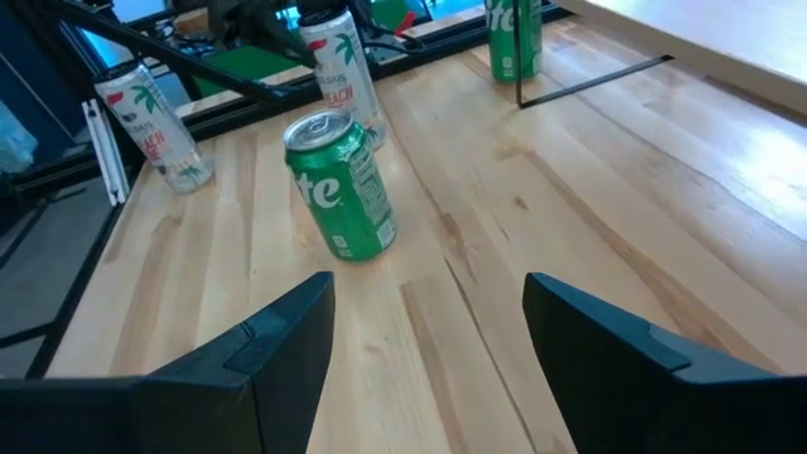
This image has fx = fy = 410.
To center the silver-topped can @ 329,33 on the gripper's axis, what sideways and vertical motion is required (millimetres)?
left by 82, up by 91
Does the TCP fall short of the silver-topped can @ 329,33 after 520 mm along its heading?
no
